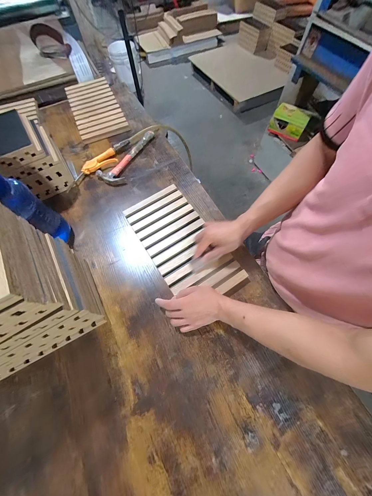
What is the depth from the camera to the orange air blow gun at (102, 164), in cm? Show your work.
Edge pixels: (81, 174), (128, 139)
True size across the line of sight ≈ 20.3 cm
Size in the image = √((128 - 81)² + (174 - 139)²) = 59 px
Focal length ≈ 190 px
Depth = focal length · true size / size in the image = 190 · 20.3 / 59 = 65.4 cm
